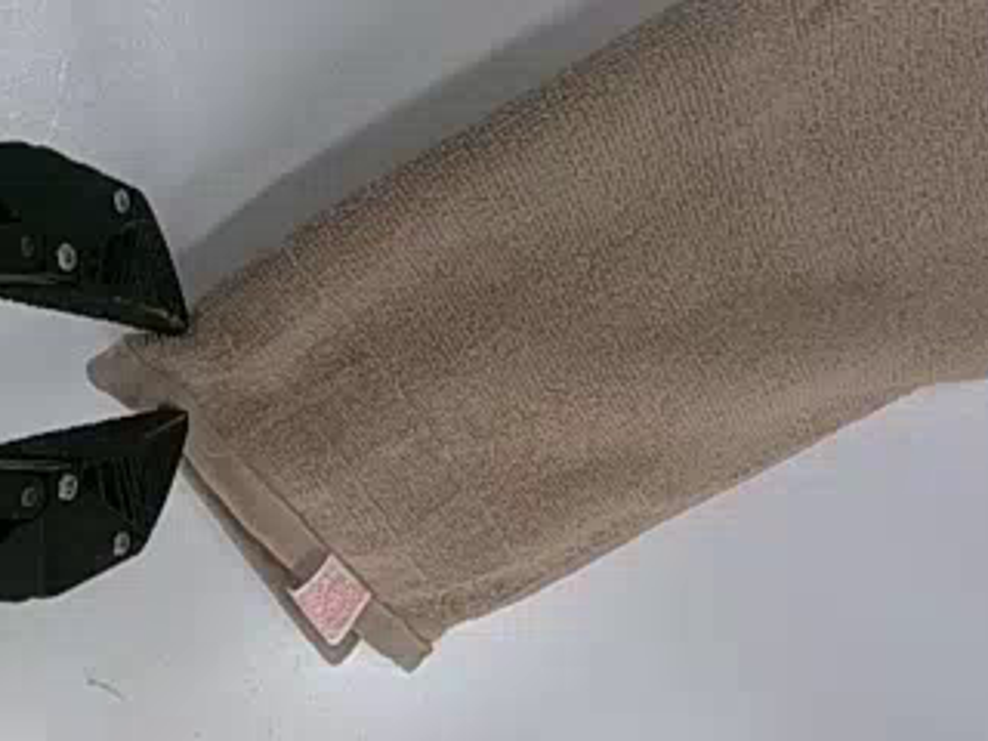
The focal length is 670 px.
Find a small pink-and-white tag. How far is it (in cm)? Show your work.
Pixel: (328, 600)
Edge pixels: (310, 621), (354, 577)
Span in pixels = sqrt((354 - 310)^2 + (621 - 577)^2) = 62 px
Actual span: about 2.3 cm
Depth = focal length * actual span / span in pixels = 670 * 2.3 / 62 = 24.9 cm
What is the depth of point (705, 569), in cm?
27.1
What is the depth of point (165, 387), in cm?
21.5
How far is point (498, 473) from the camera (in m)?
0.235
